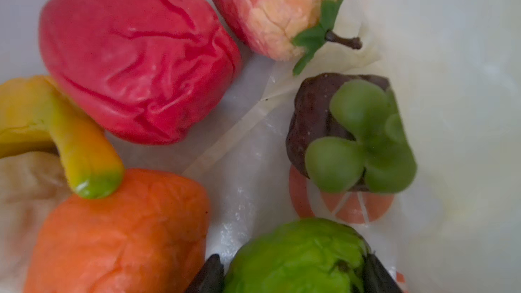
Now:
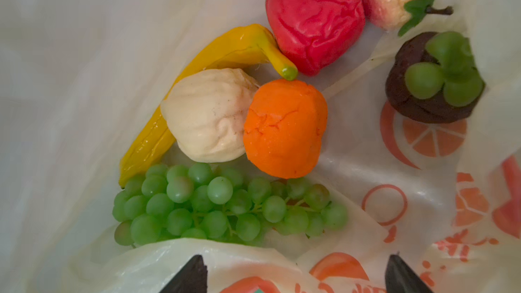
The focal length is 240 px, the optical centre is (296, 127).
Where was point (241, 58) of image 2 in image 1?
[29, 136]
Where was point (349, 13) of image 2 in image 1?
[202, 50]
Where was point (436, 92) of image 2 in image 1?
[354, 182]
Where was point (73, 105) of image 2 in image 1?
out of view
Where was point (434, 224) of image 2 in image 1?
out of view
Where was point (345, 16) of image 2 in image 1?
[195, 57]
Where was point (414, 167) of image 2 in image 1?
hidden
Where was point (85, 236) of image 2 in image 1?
out of view
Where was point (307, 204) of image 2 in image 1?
out of view
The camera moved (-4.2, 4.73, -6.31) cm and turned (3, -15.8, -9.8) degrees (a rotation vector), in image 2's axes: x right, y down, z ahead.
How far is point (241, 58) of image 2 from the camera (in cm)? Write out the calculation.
Match in image 1: (29, 136)
Lens distortion: small
With the camera's turn undone = (29, 136) rotated by (-3, 15.8, 9.8) degrees = (145, 114)
Parallax in x = 145 - 241 = -96 px
Pixels from centre = 145 - 296 = -151 px
Depth = (focal length × move right - pixels from centre × move ahead) / parallax = (240 × (-4.2) - (-151) × (-6.31)) / (-96) = (-1008 - 952.81) / (-96) = -1960.81 / (-96) = 20.4 cm
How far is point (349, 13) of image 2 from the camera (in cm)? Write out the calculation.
Match in image 1: (202, 50)
Lens distortion: small, but non-square pixels can throw off triangulation
Depth by eye ≈ 16.7 cm
